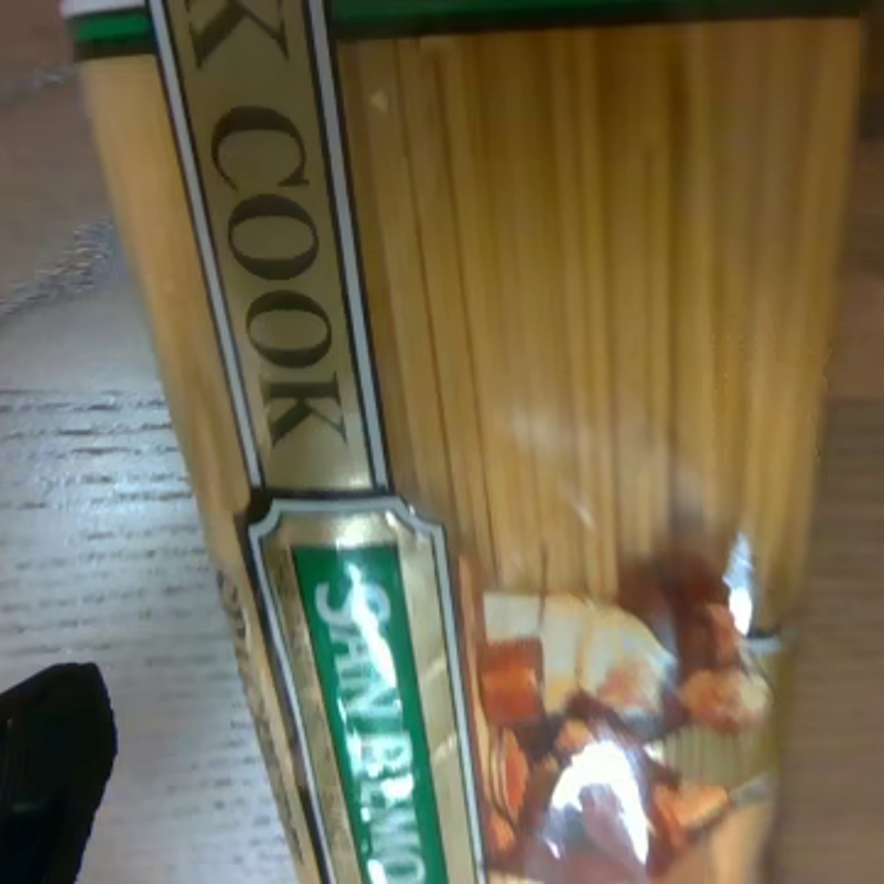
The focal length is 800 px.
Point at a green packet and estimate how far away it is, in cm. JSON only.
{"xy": [482, 205], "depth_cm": 7.8}
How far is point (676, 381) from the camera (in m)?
0.089
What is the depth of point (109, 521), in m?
0.126
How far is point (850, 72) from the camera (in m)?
0.080
